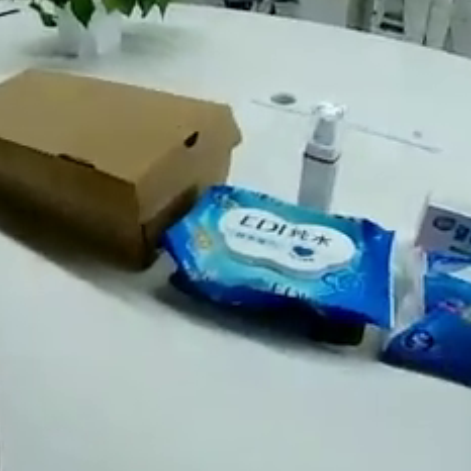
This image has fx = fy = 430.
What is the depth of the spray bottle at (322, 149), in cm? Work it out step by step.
Physical size ≈ 9.2 cm
Edges: (313, 207), (330, 105)
Size in the image = √((330 − 313)² + (207 − 105)²) = 103 px
Distance from the camera = focal length × physical size ÷ size in the image = 430 × 9.2 ÷ 103 = 38.4 cm
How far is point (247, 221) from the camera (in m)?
0.348
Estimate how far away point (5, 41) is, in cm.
98.6
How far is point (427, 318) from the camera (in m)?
0.270
